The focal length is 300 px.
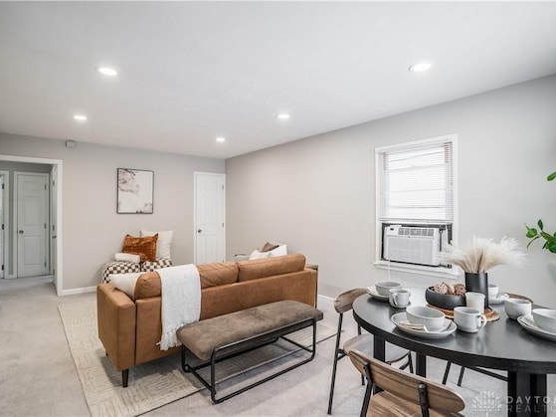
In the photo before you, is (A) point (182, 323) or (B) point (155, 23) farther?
(A) point (182, 323)

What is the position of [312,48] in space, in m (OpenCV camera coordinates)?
(0.25, -1.16, 2.20)

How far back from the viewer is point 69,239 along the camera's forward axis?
474cm

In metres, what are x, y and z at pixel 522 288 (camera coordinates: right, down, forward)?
(2.21, 0.72, 2.85)

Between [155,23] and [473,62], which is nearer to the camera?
[155,23]

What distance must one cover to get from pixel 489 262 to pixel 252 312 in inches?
70.1

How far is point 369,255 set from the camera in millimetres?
3962

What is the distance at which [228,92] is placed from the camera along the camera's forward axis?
2.97 m

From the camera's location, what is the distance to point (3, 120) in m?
3.70

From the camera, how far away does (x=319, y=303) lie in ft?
14.5

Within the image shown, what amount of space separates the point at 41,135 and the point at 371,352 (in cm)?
531

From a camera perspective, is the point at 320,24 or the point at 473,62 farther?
the point at 473,62

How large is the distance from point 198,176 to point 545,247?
5.44 meters

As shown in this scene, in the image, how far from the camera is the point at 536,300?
9.11ft

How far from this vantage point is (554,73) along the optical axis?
8.83 feet

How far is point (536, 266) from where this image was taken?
2.77m

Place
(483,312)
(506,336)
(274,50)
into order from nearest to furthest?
(506,336) → (483,312) → (274,50)

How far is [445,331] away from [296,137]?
3886 millimetres

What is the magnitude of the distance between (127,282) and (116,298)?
0.15m

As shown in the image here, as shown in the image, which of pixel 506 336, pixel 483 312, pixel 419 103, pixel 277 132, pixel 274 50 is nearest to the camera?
pixel 506 336

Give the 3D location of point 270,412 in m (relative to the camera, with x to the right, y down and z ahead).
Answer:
(-0.06, 1.35, 2.00)

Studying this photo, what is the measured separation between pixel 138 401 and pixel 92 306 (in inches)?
104

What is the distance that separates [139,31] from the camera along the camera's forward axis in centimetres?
193
